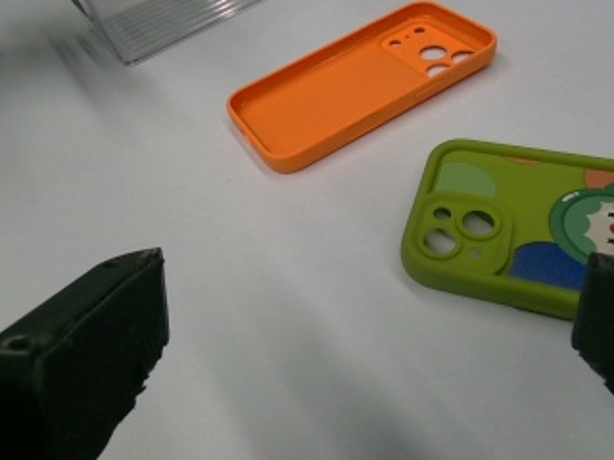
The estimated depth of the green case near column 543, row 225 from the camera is 16 cm.
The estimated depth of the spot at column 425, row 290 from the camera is 16 cm.
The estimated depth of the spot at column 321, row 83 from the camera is 26 cm.
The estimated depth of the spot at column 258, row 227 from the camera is 20 cm.
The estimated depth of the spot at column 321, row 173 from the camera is 21 cm.
